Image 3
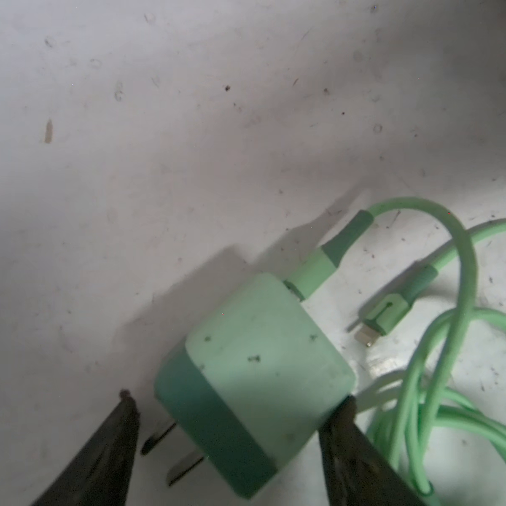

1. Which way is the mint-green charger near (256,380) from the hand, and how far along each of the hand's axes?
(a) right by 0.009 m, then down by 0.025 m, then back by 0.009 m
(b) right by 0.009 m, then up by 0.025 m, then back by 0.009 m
(b) right by 0.009 m, then up by 0.025 m, then back by 0.009 m
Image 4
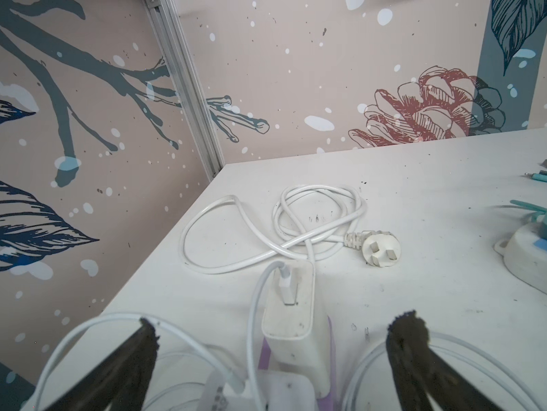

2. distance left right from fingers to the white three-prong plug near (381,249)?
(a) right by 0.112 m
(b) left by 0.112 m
(a) right by 0.112 m
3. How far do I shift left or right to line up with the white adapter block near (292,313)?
Right by 0.012 m.
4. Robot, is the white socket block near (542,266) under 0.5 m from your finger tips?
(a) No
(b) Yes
(b) Yes
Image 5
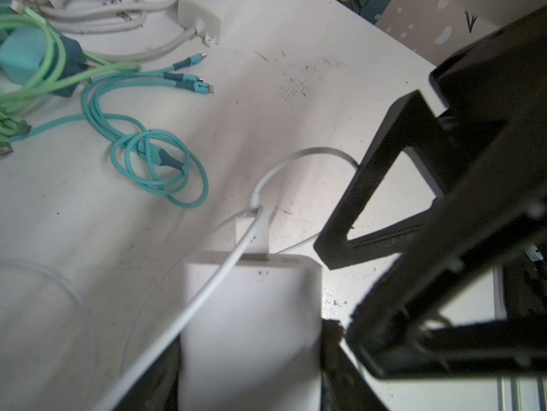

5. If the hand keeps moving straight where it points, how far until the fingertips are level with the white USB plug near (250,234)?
0.010 m.
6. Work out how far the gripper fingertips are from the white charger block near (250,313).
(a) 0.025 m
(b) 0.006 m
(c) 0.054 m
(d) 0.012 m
(a) 0.025 m
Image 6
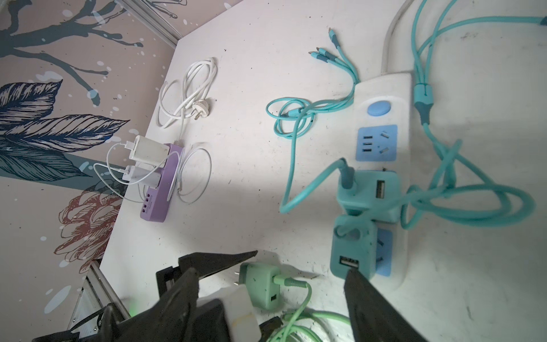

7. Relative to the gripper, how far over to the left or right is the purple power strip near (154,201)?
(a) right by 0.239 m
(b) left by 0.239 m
(b) left by 0.239 m
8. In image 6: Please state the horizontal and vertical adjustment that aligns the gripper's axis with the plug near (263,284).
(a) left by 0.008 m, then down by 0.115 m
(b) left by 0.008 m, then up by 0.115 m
(a) left by 0.008 m, then down by 0.115 m
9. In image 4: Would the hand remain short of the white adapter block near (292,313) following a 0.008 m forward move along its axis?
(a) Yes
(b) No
(a) Yes
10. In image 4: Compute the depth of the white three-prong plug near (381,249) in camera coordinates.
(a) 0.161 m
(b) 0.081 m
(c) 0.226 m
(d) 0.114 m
(c) 0.226 m
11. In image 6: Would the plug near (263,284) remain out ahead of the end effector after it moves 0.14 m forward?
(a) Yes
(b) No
(b) No
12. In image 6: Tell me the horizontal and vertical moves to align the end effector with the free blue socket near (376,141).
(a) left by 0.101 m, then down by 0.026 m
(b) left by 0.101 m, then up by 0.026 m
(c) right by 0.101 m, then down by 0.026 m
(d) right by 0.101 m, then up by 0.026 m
(d) right by 0.101 m, then up by 0.026 m
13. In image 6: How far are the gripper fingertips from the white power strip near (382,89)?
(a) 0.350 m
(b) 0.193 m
(b) 0.193 m
